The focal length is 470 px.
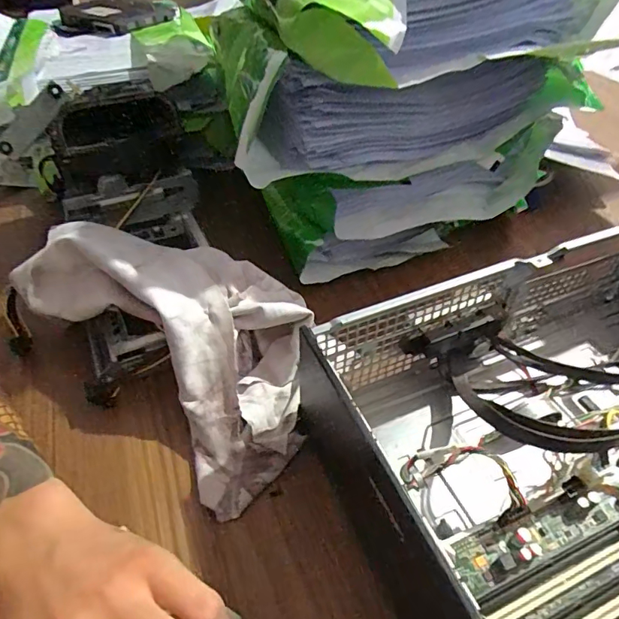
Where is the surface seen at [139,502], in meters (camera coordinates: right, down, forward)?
(-0.111, 0.126, 0.302)

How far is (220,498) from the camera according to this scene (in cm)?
29.6

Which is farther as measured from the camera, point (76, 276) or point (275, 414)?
point (76, 276)

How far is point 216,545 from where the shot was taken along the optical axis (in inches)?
11.37

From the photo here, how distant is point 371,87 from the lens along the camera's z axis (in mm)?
367

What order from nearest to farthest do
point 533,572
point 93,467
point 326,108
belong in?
point 533,572 < point 93,467 < point 326,108

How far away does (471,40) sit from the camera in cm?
38.0

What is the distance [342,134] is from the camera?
0.387m

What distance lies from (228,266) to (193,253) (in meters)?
0.037

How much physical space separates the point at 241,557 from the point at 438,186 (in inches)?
12.69

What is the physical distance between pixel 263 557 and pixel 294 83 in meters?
0.332

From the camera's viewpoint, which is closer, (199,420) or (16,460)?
(16,460)

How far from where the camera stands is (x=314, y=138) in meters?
0.384

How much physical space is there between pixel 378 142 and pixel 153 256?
211mm

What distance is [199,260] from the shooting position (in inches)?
14.94

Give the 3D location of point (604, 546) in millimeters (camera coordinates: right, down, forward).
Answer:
(171, 137, 275)

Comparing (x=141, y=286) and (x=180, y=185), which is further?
(x=180, y=185)

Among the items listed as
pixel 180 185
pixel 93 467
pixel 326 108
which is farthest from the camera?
pixel 180 185

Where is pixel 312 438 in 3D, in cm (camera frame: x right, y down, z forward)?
(0.2, 9.0, 32.7)

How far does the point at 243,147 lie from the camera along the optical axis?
13.17 inches

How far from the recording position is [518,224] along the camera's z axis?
592 millimetres

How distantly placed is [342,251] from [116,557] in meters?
0.336

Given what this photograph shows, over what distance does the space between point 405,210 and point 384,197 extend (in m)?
0.027
